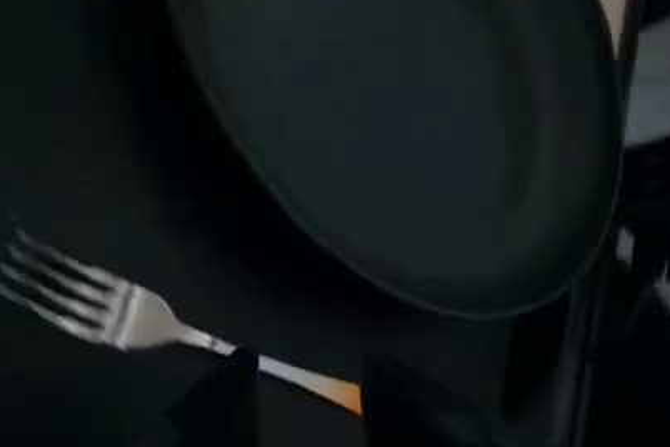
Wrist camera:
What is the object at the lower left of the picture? It is a silver metal fork.
In the gripper's frame, what's the up/down move from the current aim to the fork handle at x=307, y=381? [meters] Number only. Positive means up. -0.047
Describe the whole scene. A dark, rounded plate or shallow dish sits on a dark surface, with a silver fork lying near it. Two black gripper fingers reach in from the bottom edge, on either side of part of the fork's handle. The picture is dimly lit, with some lighter shapes along the right edge.
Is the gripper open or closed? The gripper looks open, with a clear gap between its two black fingers.
